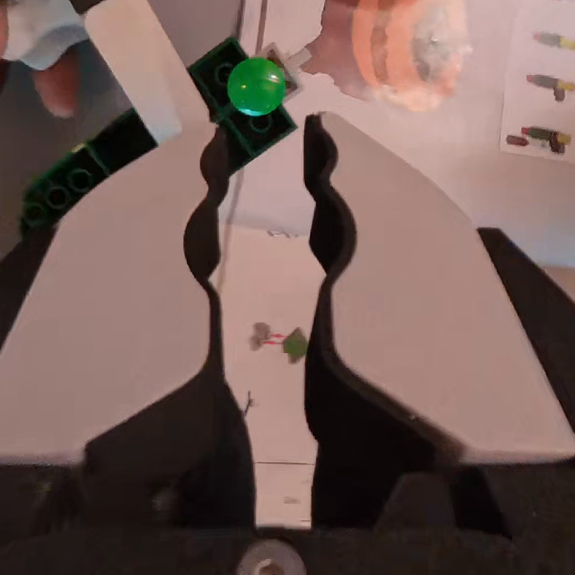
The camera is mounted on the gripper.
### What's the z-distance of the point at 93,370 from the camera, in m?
Around 0.074 meters

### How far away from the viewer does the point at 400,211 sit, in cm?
Around 9.7 centimeters

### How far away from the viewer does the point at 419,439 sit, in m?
Around 0.069 meters

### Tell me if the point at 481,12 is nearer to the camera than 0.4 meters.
Yes

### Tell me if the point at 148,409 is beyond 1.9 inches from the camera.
Yes

